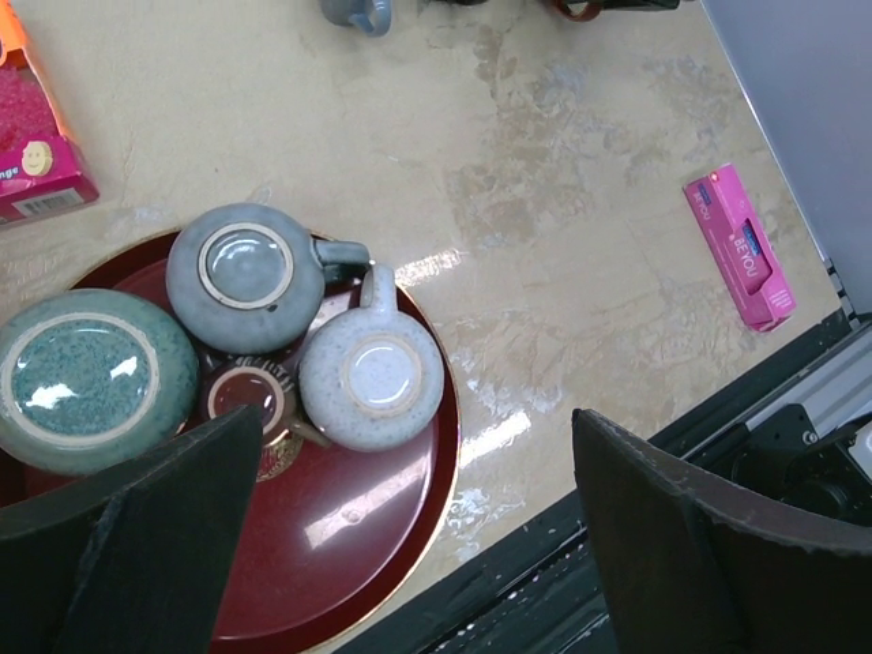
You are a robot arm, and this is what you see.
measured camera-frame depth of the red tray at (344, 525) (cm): 39
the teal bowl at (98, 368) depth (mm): 282
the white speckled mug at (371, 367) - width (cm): 9
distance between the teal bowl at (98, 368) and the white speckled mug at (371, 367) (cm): 15
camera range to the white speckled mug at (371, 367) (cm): 33
